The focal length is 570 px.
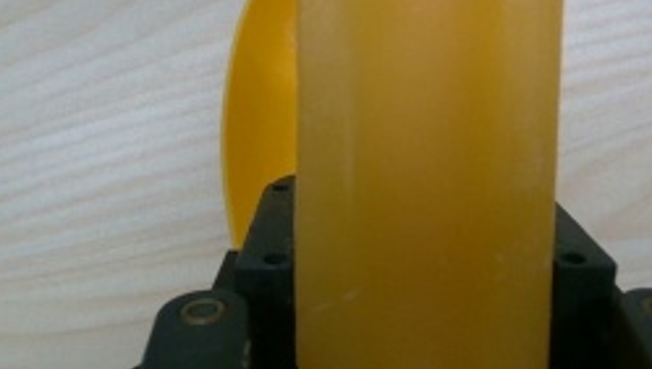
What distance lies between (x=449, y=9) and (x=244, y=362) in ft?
0.149

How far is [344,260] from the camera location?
6.7 centimetres

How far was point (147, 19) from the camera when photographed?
7.95 inches

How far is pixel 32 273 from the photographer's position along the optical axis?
19.8cm

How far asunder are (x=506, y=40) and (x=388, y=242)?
26 millimetres

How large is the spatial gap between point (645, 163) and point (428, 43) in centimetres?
17.3

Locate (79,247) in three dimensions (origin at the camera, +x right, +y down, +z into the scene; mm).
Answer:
(-84, 21, 198)

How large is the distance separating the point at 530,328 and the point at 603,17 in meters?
0.173

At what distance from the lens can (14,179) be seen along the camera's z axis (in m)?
0.200

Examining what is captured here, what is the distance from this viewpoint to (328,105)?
6.6 cm

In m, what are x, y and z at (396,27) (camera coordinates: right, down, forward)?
(0.008, -0.017, 0.062)

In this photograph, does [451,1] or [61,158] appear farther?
[61,158]

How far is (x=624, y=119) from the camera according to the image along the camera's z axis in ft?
0.655

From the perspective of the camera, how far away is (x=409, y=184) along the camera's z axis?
0.064 meters

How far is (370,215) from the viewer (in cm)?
6.5

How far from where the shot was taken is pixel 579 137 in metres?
0.200

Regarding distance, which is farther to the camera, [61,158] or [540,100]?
[61,158]

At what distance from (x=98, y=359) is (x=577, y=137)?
18.4cm

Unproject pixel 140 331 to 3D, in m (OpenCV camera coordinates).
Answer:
(-0.063, 0.050, 0.197)

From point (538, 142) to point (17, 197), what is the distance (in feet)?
0.615

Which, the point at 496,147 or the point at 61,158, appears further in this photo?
the point at 61,158
